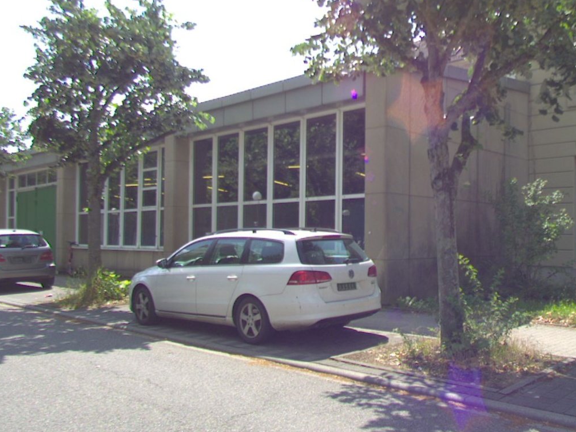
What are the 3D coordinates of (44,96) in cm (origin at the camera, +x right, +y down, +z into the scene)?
(-533, -258, 1374)

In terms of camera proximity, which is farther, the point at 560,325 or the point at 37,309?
the point at 37,309

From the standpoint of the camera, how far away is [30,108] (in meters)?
14.0

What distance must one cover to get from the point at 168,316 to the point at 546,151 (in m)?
10.5

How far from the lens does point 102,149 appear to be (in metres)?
13.4

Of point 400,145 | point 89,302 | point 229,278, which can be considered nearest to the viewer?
point 229,278

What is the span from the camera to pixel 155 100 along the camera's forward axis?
12.8 meters

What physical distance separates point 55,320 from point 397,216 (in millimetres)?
6646

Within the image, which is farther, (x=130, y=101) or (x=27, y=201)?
(x=27, y=201)

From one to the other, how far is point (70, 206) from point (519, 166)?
16.1 metres

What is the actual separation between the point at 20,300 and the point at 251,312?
9401 mm

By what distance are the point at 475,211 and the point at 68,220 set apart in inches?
614

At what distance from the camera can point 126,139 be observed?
13.4 m

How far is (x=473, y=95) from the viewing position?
22.6 ft

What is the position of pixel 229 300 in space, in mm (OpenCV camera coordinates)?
(-755, 1108, 7842)

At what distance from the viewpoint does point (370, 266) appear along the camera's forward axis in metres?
7.77

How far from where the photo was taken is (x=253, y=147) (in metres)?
18.6

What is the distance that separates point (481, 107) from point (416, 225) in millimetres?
4769

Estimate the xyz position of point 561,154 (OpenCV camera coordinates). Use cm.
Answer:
(704, -156, 1387)

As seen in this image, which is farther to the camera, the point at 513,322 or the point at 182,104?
the point at 182,104

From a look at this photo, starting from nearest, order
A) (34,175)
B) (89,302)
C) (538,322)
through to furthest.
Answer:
(538,322)
(89,302)
(34,175)

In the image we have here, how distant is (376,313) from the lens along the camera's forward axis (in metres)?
7.53

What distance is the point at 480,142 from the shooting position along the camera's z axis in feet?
21.3
